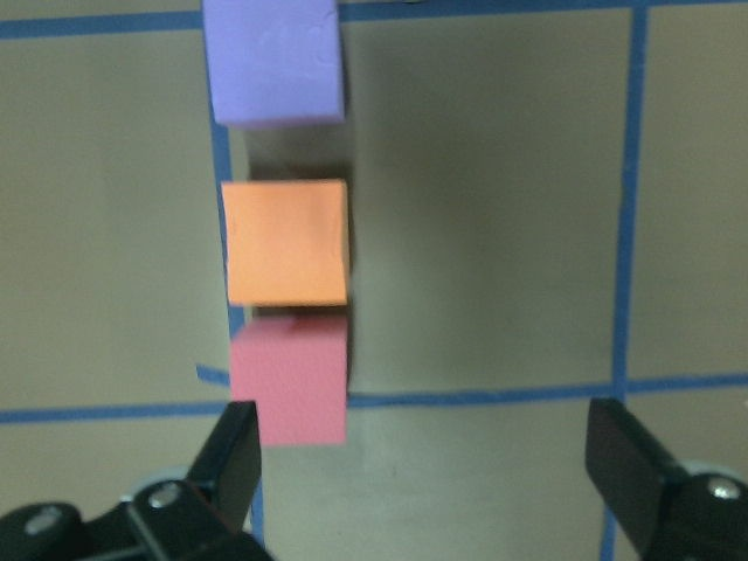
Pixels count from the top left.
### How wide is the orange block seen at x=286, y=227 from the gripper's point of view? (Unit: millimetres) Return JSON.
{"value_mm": 61}

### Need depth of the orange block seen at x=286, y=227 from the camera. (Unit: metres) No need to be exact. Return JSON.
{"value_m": 0.27}

